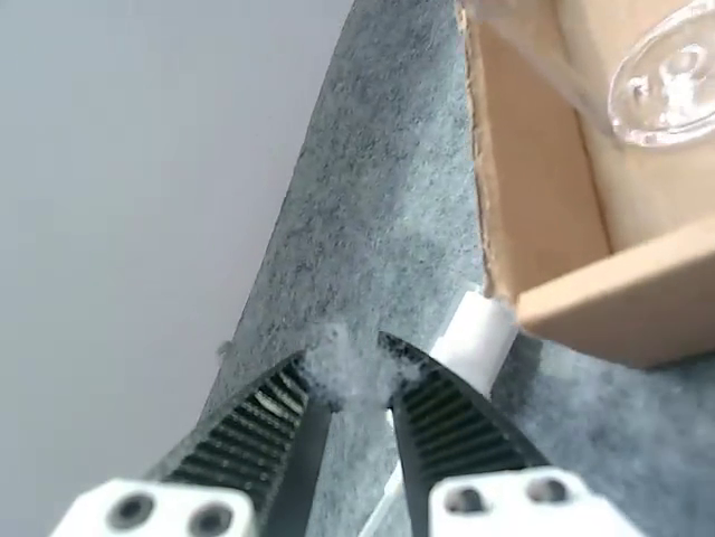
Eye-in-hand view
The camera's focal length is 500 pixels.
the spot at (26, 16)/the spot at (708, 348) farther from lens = The spot at (26, 16)
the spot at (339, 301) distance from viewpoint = 8.4 inches
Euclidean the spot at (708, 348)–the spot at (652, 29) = 3.3 inches
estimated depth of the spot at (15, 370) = 9.6 inches
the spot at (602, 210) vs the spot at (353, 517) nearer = The spot at (602, 210)
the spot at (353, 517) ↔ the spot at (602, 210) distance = 4.6 inches
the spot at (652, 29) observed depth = 5.1 inches
